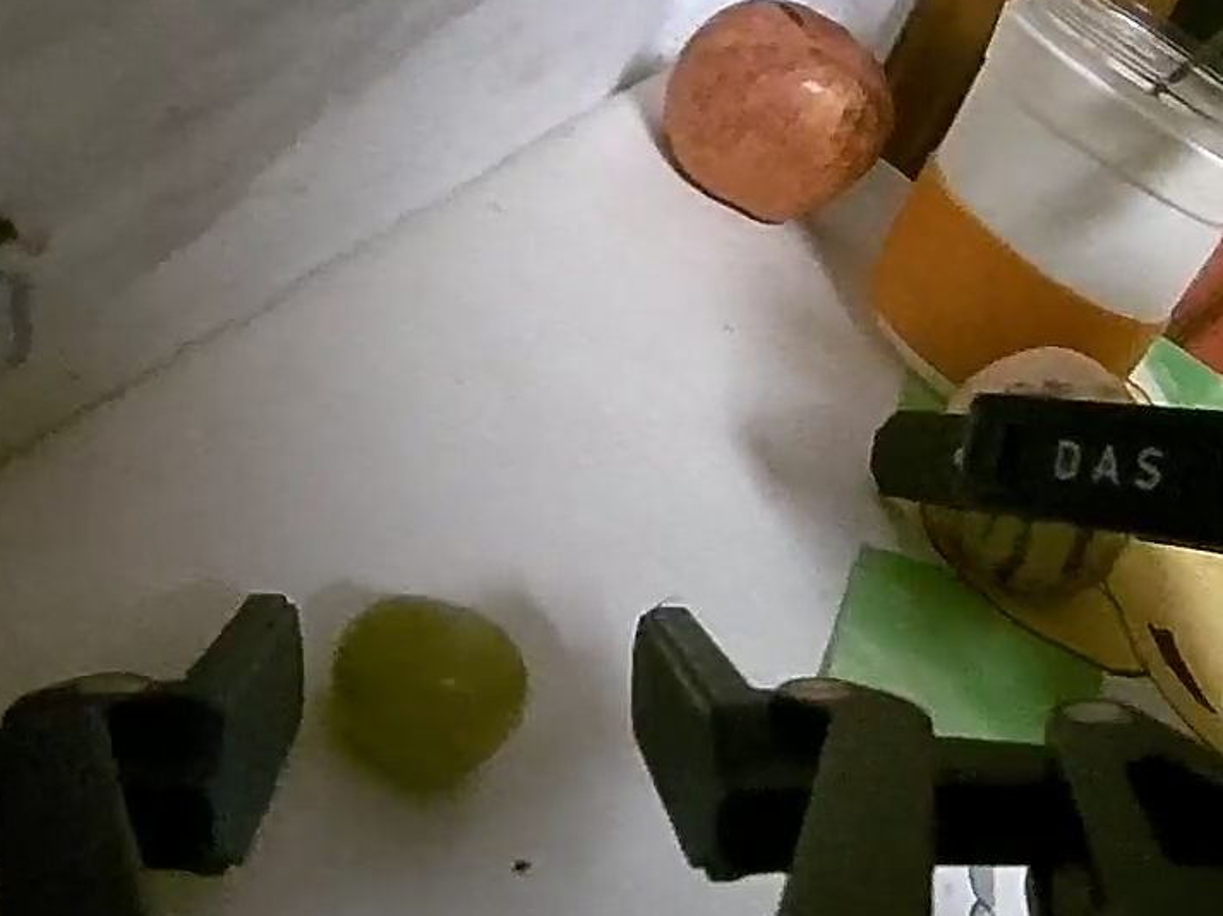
Suppose you stand behind the camera facing the same way. Which shoulder, right or left, is the jar farther from?
Answer:
left
The jar would end up on which side, left or right, if the picture were turned through 180°?
Answer:
left
Viewed upside down, would the jar look lower in the photo than the small green grape at pixel <431, 683>?
Answer:
yes
